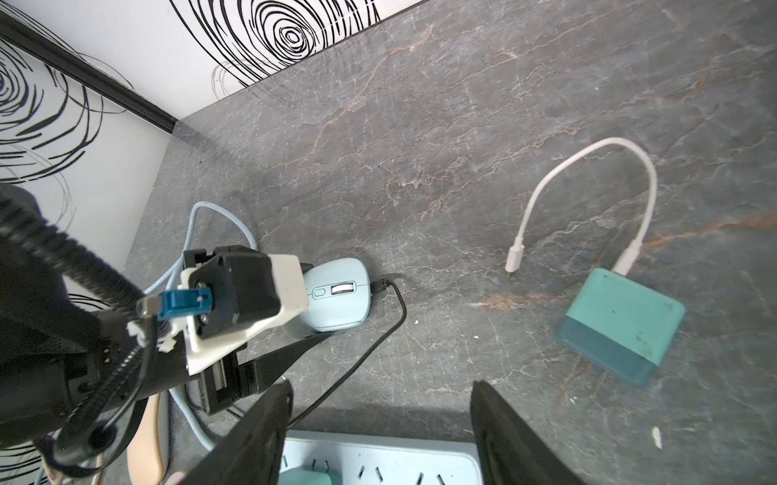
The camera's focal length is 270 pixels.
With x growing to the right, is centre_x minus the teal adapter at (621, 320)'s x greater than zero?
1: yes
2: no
2: no

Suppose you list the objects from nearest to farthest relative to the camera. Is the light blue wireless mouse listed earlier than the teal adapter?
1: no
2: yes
1: no

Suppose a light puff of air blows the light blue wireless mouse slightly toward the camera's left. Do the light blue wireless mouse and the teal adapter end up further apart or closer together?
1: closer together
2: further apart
2: further apart

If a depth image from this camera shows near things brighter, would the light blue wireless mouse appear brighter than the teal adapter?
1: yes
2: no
2: no

